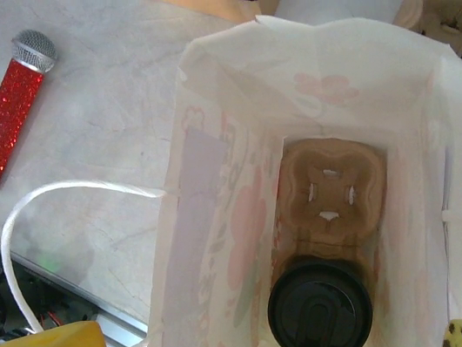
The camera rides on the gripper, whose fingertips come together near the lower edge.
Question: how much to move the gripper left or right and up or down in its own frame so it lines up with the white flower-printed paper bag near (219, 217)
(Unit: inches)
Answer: 1.3 in to the left, 1.1 in down

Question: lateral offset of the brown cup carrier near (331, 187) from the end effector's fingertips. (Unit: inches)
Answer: 2.7 in to the right

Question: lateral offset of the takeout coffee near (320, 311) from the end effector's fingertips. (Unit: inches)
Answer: 1.6 in to the right

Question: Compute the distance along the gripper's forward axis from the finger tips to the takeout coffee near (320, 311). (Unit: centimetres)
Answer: about 14.7 cm

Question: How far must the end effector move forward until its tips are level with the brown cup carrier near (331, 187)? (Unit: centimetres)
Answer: about 28.8 cm

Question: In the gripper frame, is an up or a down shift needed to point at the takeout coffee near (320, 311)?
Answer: down

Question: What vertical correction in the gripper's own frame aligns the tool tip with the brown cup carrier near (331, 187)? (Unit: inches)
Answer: 2.9 in down

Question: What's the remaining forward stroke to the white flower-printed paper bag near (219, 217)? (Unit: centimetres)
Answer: about 12.6 cm

